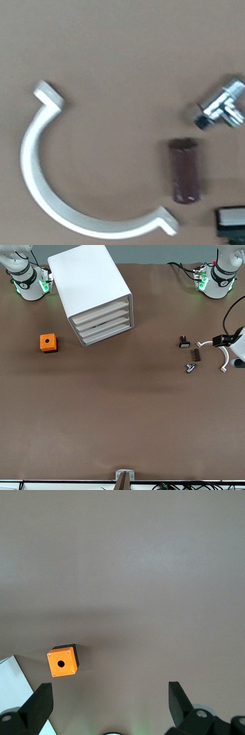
From the camera's point of view, is the spot at x=177, y=29 more than 30 centimetres away? Write 1 for yes and 0 for no. Answer: 1
From the camera's point of view, is the spot at x=169, y=119 more than 84 centimetres away? Write 1 for yes and 0 for no. Answer: 0
From the camera's point of view, is the spot at x=45, y=110 more than 92 centimetres away? Write 1 for yes and 0 for no. Answer: 0
